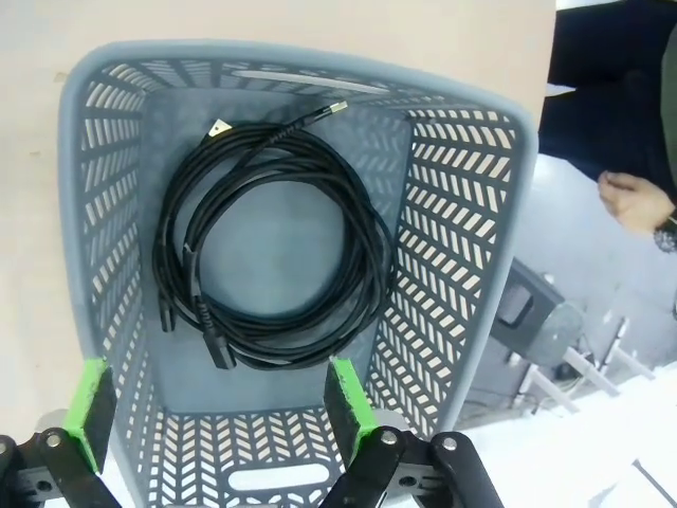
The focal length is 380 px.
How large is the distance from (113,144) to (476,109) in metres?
0.196

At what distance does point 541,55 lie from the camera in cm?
28.0

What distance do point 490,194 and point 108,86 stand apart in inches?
8.19

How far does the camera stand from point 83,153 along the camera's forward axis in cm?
13.4

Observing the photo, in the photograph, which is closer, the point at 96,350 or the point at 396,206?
the point at 96,350

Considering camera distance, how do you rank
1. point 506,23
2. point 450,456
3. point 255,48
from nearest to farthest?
1. point 450,456
2. point 255,48
3. point 506,23

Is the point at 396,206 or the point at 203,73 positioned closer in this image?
the point at 203,73

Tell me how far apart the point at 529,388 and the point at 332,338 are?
165.1 cm

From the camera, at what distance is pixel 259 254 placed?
292 millimetres

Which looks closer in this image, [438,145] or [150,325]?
[438,145]

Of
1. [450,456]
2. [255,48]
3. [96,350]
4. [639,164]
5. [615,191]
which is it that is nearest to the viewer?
[450,456]

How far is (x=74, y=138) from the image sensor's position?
0.122 m

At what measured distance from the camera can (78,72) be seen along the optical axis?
11.0cm

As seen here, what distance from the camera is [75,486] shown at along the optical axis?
0.062 metres

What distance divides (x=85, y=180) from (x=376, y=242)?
21.0 centimetres

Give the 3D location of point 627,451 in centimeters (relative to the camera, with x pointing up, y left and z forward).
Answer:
(-66.1, -101.0, 94.6)

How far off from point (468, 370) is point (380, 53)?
0.229m

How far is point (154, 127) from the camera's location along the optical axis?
0.233m

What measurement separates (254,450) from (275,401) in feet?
0.186

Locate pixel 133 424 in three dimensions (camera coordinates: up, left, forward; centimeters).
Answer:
(-10.9, 13.6, 21.5)

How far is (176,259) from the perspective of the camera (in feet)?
0.852

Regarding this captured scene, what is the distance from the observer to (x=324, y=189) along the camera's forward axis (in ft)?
0.905

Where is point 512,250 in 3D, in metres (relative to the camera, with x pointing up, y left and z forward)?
(0.006, -0.098, 0.202)
